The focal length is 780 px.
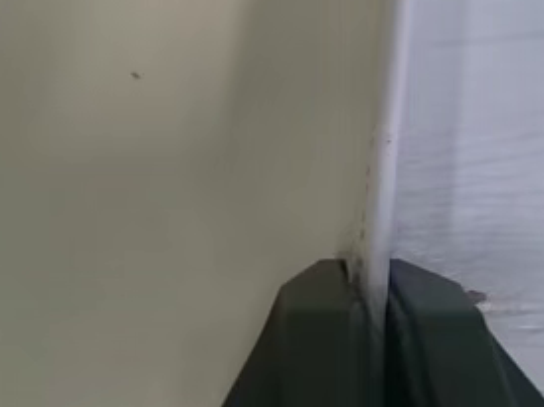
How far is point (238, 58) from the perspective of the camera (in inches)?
4.60

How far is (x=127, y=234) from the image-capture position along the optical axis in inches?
4.55

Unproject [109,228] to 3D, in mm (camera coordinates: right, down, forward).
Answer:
(-24, 4, 116)

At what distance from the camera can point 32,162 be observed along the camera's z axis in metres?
0.12

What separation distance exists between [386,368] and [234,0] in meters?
0.06

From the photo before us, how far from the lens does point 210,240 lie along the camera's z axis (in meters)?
0.11

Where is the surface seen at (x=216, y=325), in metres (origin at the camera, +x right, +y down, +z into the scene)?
(-0.008, 0.018, 0.112)

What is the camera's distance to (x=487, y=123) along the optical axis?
110mm

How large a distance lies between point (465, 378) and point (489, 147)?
1.91 inches

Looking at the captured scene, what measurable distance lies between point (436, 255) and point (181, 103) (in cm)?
4.3

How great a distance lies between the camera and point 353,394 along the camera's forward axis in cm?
6.8

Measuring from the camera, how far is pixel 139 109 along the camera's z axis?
0.12 meters

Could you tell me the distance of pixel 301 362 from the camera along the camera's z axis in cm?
7.2

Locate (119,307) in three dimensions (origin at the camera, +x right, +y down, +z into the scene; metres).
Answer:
(-0.022, 0.015, 0.114)

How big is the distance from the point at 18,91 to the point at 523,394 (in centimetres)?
8.5

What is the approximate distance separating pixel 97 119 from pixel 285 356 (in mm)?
59

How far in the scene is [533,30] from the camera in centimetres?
11.2
